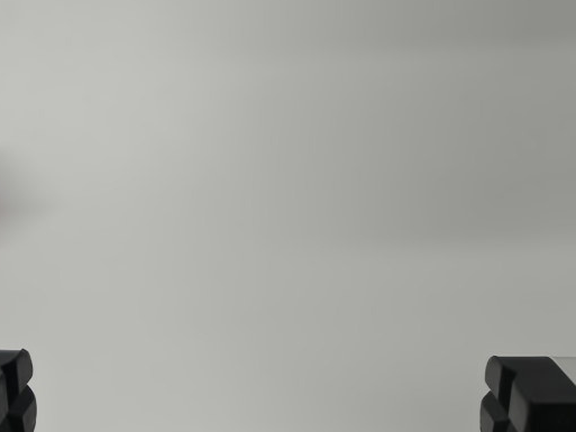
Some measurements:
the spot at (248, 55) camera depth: 375 millimetres
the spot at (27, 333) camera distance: 439 millimetres
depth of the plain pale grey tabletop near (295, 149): 395 millimetres
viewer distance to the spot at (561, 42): 374 millimetres
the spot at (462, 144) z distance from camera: 395 millimetres
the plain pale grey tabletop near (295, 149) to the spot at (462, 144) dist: 114 millimetres
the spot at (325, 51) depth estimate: 374 millimetres
